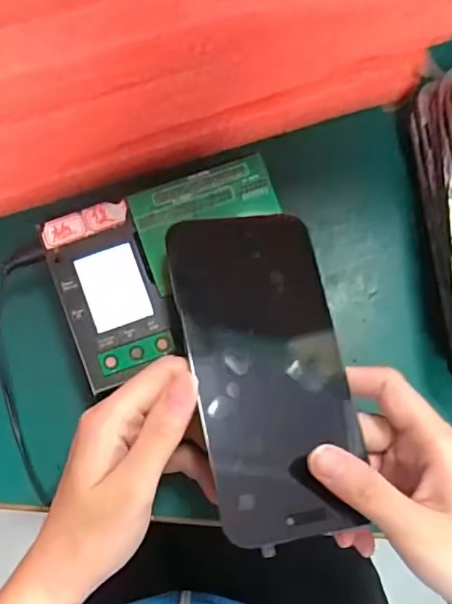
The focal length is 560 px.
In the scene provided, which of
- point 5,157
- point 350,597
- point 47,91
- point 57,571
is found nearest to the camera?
point 57,571

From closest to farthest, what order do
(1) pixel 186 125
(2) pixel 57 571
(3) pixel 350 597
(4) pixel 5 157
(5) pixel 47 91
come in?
(2) pixel 57 571 → (5) pixel 47 91 → (4) pixel 5 157 → (1) pixel 186 125 → (3) pixel 350 597

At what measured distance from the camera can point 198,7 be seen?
0.25 m

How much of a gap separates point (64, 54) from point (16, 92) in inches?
1.00

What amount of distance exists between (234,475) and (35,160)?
189 millimetres

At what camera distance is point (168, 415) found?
0.24 meters

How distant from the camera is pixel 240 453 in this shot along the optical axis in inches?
9.48

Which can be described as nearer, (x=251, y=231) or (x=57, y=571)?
(x=57, y=571)

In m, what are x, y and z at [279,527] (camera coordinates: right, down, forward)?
(0.023, 0.100, 0.230)

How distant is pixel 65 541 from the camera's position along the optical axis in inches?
8.81

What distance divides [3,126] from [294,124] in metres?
0.17

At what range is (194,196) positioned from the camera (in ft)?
1.01

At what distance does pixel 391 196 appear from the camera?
35.3 cm

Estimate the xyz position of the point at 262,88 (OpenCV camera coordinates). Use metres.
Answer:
(0.017, -0.104, 0.320)

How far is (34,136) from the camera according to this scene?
0.28 m

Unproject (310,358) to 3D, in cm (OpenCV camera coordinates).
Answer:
(4.0, 3.1, 26.9)

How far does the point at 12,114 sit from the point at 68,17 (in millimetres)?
45

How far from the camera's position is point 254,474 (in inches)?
9.36

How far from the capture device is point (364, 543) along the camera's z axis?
262 mm

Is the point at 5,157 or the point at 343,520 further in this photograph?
the point at 5,157

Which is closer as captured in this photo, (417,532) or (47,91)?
(417,532)

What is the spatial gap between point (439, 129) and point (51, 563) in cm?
29.4

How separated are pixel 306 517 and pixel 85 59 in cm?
21.1
